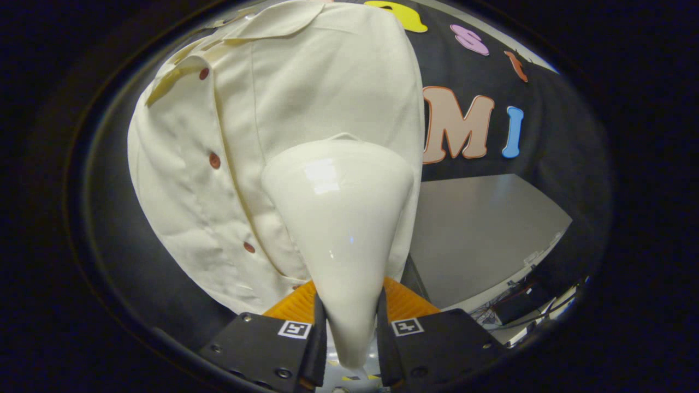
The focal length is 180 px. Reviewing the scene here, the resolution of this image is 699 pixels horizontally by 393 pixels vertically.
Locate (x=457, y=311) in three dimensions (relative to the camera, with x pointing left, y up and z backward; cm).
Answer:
(-5.3, -6.5, -5.9)

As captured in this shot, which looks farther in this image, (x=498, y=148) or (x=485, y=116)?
(x=498, y=148)

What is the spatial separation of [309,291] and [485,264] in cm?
25.3

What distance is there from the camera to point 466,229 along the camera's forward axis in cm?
27.3

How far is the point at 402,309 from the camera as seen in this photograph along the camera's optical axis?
8.1cm

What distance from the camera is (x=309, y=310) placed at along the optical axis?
0.271ft

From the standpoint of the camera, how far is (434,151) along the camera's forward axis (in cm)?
52.5

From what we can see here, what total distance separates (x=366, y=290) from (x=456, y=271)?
0.181m

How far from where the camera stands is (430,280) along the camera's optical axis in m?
0.197

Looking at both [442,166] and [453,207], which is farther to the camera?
[442,166]

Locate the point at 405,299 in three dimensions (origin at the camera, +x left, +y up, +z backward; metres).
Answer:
(-0.033, -0.073, -0.093)

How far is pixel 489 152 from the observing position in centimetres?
53.4

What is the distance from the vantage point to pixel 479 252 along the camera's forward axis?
21.9cm

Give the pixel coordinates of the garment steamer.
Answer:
(341, 218)

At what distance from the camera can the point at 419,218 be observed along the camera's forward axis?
31.9 cm

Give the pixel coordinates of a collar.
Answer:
[278, 22]

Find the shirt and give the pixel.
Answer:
(229, 164)

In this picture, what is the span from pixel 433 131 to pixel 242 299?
2.254 ft

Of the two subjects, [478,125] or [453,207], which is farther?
[478,125]
